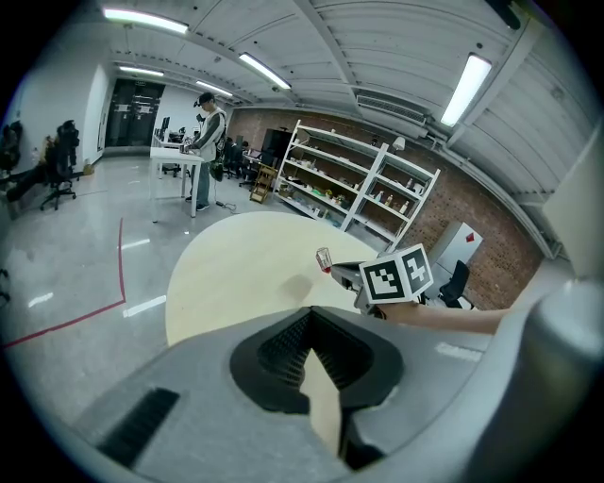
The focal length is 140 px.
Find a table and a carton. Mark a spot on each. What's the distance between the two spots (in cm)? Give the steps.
Table: pixel (235, 264), depth ≈ 35.2 cm
Carton: pixel (325, 260), depth ≈ 34.8 cm
Gap across the image ≈ 23.6 cm
Depth gap = 35.2 − 34.8 = 0.4 cm
Distance = √(gap across the image² + depth gap²) = √(23.6² + 0.4²) = 23.6 cm
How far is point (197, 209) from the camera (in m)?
1.72
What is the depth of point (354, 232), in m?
3.06
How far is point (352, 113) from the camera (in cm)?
256.6
